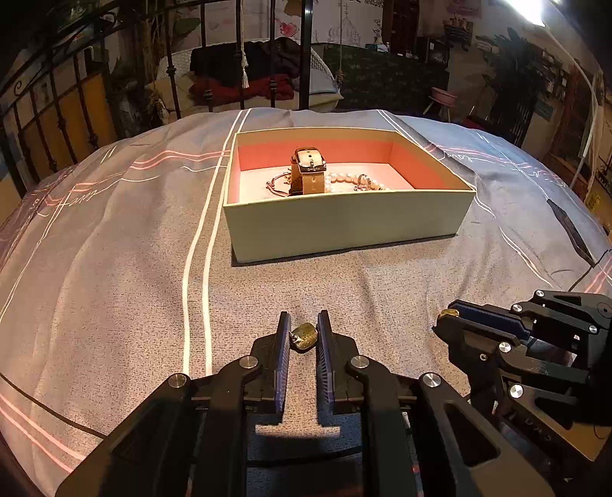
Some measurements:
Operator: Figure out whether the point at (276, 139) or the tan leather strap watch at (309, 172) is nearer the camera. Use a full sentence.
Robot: Looking at the tan leather strap watch at (309, 172) and the point at (276, 139), the camera sits closer to the tan leather strap watch at (309, 172).
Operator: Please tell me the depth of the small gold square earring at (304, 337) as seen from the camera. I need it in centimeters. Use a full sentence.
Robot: The distance between the lens and the small gold square earring at (304, 337) is 12.0 cm.
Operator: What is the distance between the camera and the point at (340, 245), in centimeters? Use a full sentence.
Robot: Seen from the camera, the point at (340, 245) lies at a depth of 16.7 cm.
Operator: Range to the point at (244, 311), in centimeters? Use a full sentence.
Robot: The estimated depth of the point at (244, 311) from the camera is 13.4 cm.
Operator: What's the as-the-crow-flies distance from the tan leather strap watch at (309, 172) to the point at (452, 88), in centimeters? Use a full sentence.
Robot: The tan leather strap watch at (309, 172) and the point at (452, 88) sit about 348.0 cm from each other.
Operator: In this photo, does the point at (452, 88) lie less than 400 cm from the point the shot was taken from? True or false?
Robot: true
